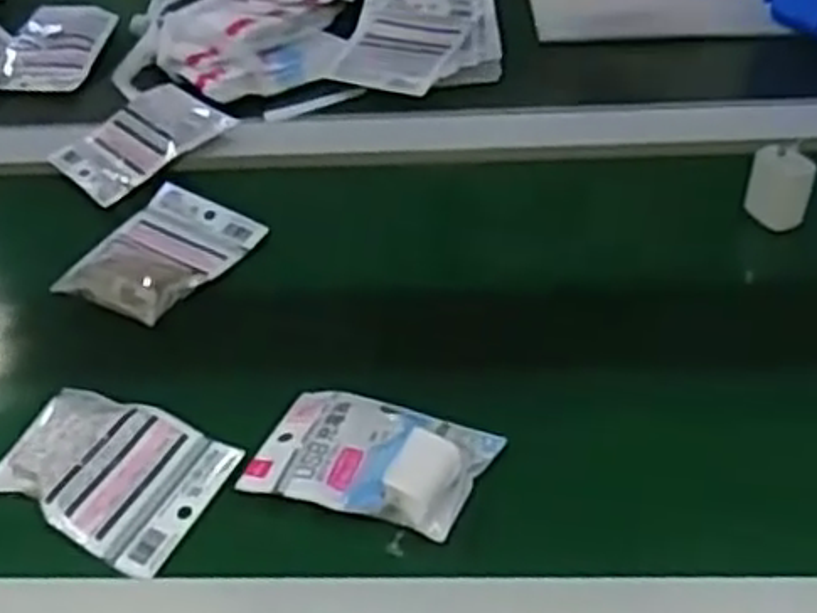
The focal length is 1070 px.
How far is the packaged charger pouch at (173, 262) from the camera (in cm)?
78.5
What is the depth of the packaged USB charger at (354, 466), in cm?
63.0
